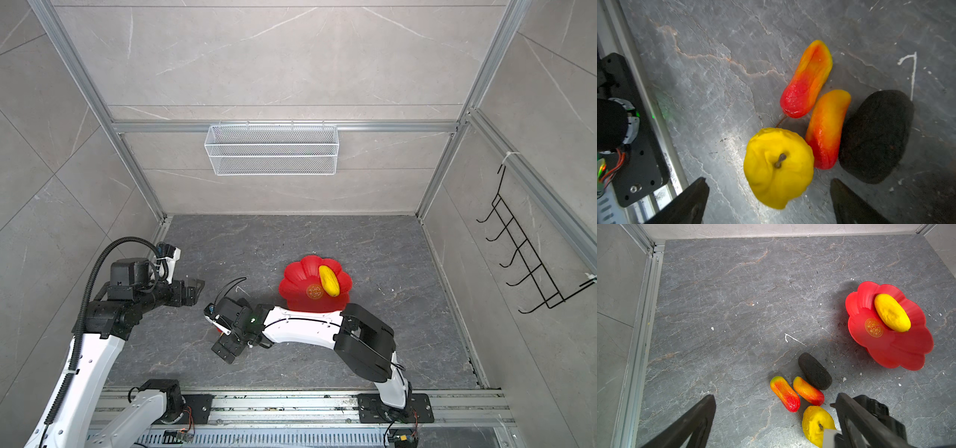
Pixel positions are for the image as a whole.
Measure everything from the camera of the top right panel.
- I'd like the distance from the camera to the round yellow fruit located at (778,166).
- 0.101 m
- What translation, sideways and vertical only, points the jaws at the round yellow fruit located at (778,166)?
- 0.007 m to the right, 0.004 m up
